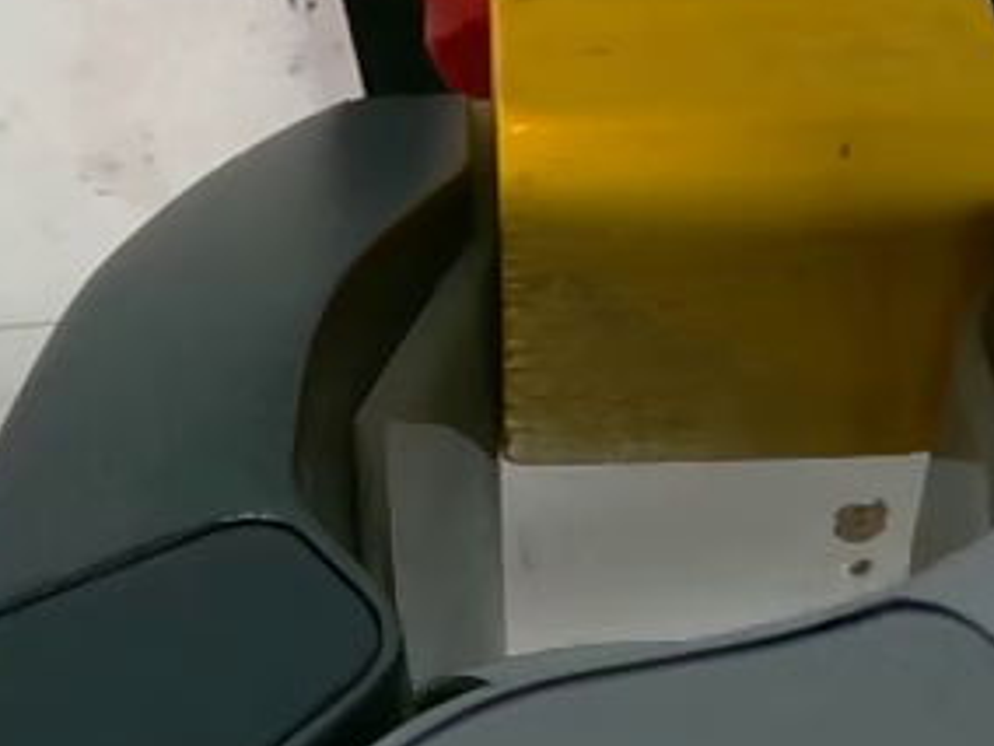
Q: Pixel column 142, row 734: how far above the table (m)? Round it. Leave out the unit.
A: 0.13
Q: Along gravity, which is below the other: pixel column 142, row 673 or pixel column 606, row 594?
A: pixel column 606, row 594
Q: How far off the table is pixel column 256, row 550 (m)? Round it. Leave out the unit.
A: 0.12
